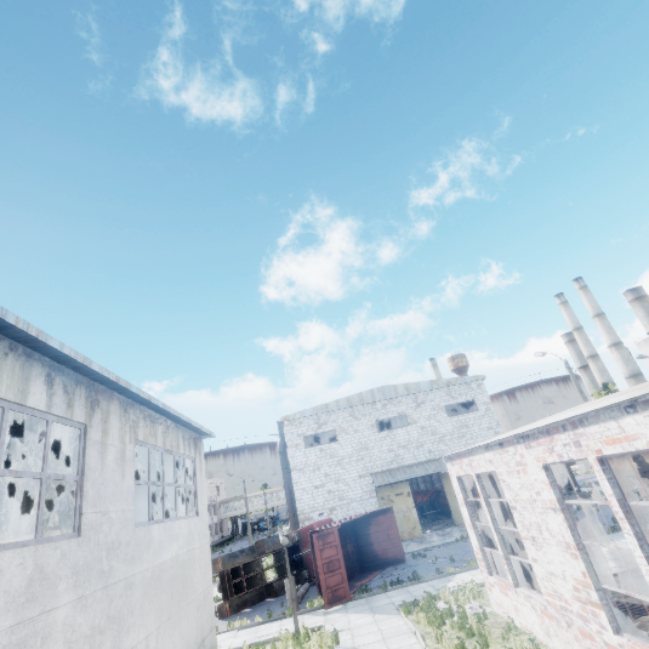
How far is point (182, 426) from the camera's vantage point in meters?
14.7

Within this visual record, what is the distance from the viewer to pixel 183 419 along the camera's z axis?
44.9 feet

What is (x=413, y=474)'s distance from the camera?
3188 cm

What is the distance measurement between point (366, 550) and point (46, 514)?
57.7 feet

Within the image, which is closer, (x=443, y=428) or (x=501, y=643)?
(x=501, y=643)

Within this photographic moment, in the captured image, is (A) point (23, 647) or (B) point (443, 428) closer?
(A) point (23, 647)

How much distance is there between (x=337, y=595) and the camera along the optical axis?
18.9 m

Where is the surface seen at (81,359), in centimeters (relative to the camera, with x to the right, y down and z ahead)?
(-483, 70, 772)

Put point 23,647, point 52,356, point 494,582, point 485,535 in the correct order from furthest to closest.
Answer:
point 485,535
point 494,582
point 52,356
point 23,647

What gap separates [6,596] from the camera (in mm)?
5634

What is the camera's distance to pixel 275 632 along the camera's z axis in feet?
56.0

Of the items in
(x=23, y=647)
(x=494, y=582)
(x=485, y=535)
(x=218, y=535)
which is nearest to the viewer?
(x=23, y=647)

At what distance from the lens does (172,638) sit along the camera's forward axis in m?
10.9

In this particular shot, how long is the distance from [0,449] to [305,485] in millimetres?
29205

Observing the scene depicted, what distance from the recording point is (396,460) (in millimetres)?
33523

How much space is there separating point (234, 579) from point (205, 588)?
9.76 metres

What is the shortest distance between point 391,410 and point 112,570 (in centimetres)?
2875

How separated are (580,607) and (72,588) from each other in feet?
33.9

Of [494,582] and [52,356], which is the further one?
[494,582]

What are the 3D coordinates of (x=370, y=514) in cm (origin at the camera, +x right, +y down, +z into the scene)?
(292, 1212, 2561)

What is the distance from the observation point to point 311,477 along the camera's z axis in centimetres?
3292

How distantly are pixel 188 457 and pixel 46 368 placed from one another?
888cm

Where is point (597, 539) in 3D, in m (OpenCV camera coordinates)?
(13.51, 10.60, 20.08)
